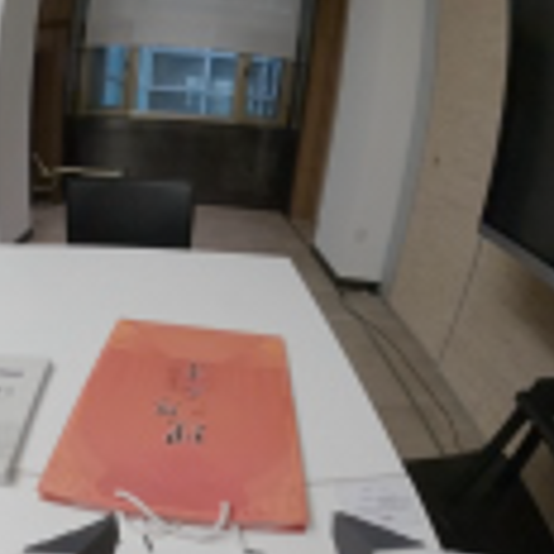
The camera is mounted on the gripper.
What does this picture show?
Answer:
An orange-red bag with white handles lies flat on a white table in a room with a black chair, a window and a dark screen on the right.
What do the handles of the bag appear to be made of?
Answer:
They appear to be made of white cord or rope.
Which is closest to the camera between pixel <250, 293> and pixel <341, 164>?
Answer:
pixel <250, 293>
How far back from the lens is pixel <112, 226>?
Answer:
~145 centimetres
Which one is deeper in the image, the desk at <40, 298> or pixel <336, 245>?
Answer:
pixel <336, 245>
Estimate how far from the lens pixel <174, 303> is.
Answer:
~81 centimetres
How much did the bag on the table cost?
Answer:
Can't tell from the photo.
